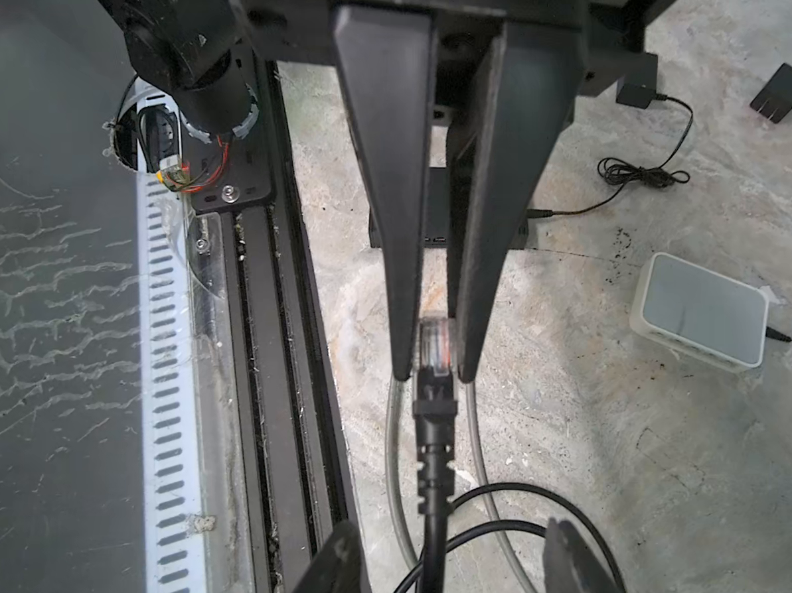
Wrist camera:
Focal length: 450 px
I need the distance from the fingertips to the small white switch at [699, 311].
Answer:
Roughly 35.6 cm.
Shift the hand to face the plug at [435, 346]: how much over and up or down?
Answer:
0.3 cm left; 2.2 cm up.
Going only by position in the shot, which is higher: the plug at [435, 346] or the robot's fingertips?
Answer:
The plug at [435, 346].
